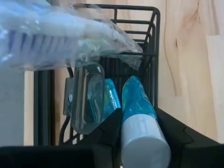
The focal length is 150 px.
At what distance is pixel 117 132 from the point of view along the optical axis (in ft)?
0.229

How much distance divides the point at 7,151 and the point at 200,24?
252 millimetres

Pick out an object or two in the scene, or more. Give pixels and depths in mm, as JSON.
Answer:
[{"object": "blue-and-white tube", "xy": [138, 122], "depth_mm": 71}]

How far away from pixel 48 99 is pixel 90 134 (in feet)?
0.536

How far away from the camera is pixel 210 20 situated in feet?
0.683

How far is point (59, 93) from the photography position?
21.8 centimetres

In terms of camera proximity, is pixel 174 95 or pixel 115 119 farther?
pixel 174 95

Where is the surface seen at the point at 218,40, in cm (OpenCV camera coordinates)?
(15.3, -6.2, 20.4)

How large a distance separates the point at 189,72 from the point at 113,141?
0.605ft

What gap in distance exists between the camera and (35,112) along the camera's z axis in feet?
0.682

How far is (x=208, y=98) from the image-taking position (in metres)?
0.198

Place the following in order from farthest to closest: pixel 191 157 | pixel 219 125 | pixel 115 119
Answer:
pixel 219 125
pixel 115 119
pixel 191 157

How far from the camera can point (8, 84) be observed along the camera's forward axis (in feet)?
3.432

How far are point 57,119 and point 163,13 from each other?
215mm

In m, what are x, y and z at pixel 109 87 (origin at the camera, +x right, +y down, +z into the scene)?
(-0.002, 0.004, 0.182)

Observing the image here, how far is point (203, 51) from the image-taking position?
20.5cm

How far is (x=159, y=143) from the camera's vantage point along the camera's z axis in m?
0.063
